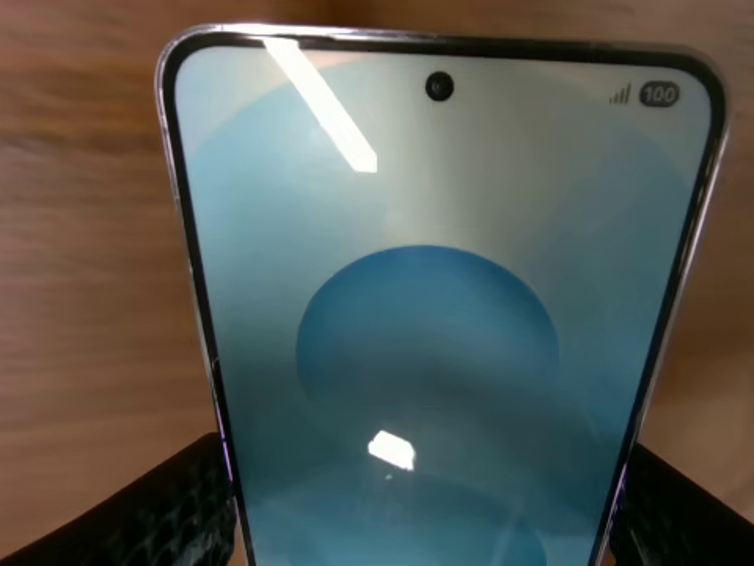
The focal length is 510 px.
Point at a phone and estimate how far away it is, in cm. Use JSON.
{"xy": [442, 187], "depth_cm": 6.8}
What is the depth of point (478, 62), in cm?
6.3
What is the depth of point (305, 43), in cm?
6.2
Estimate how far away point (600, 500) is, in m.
0.091
